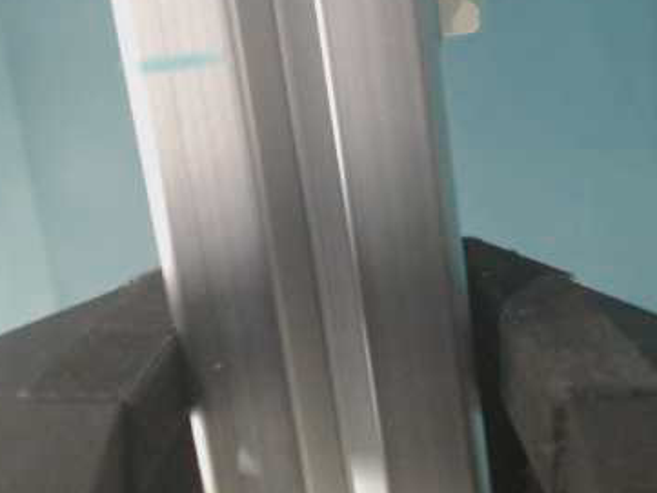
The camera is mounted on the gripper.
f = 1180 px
Input: Tell me the distance from the viewpoint to point (x=485, y=261). (Unit: cm)
Output: 13.1 centimeters
Input: From the viewpoint of this shot, is point (x=626, y=408) under 19 centimeters away? Write 1 for yes and 0 for no.
Output: 1
Input: Estimate the distance from the camera to point (x=597, y=75). (Unit: cm)
Output: 49.8 centimeters
Input: How far apart are point (x=133, y=397) and point (x=485, y=261) in real space, point to point? (Unit: cm)
Output: 5.1 centimeters
Input: How far back from the lens is point (x=190, y=490)? (Unit: cm)
Output: 12.5 centimeters
